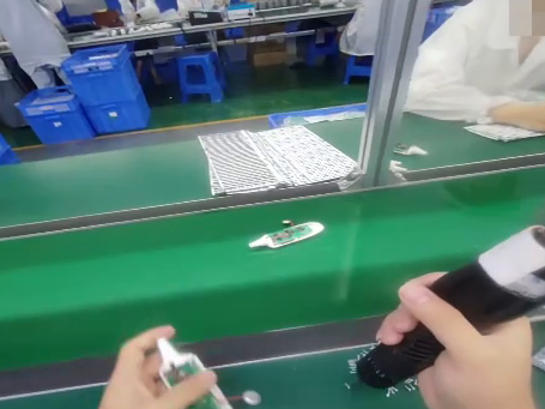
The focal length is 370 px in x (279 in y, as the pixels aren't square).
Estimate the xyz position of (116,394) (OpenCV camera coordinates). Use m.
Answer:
(-0.116, 0.187, 0.245)

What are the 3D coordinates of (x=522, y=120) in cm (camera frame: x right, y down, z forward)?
(53.1, -23.1, 87.7)

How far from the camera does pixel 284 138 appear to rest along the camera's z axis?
89.5 centimetres

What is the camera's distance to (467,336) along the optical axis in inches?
7.91

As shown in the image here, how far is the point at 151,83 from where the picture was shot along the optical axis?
13.737ft

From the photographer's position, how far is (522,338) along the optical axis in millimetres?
221

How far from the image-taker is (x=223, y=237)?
0.554 meters

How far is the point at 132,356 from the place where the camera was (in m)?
0.285

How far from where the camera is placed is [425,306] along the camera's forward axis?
212 mm

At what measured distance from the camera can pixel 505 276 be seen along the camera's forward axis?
0.192 meters

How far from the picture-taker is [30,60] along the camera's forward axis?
3.181 m
